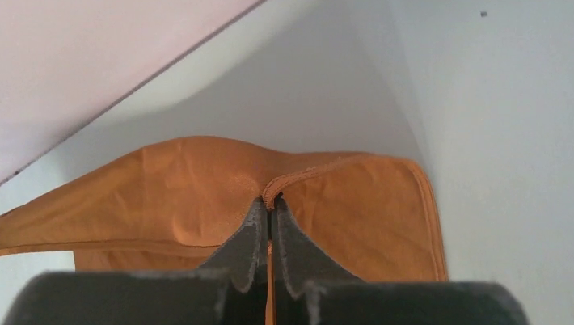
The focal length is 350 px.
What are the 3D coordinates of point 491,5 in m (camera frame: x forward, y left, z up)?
(0.213, -0.123, 0.095)

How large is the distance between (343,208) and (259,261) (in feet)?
0.609

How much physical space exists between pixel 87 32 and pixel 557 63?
339 millimetres

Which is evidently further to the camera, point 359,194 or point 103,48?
point 103,48

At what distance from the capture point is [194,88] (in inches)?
13.78

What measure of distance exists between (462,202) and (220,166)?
188 millimetres

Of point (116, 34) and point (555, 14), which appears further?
point (116, 34)

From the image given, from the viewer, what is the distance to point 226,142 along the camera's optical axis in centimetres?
31.7

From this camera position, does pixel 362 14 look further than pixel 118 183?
No

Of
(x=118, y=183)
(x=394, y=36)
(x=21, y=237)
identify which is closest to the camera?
(x=394, y=36)

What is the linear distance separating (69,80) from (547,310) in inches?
17.43

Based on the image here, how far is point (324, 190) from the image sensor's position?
26.7 centimetres

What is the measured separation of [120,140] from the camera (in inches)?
16.61

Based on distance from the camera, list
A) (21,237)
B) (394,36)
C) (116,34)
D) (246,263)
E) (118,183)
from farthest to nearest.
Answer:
1. (21,237)
2. (118,183)
3. (116,34)
4. (394,36)
5. (246,263)

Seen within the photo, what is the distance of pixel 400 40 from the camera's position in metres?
0.242

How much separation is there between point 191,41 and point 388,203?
0.244m

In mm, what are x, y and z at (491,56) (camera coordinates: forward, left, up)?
(213, -123, 64)

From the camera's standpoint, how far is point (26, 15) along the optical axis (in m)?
0.253

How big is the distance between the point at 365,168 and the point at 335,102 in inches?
2.22

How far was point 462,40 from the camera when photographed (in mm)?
221

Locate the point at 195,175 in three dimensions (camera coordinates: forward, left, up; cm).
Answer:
(30.9, 8.2, -1.2)

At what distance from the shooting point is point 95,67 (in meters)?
0.345

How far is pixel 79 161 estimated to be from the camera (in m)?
0.477
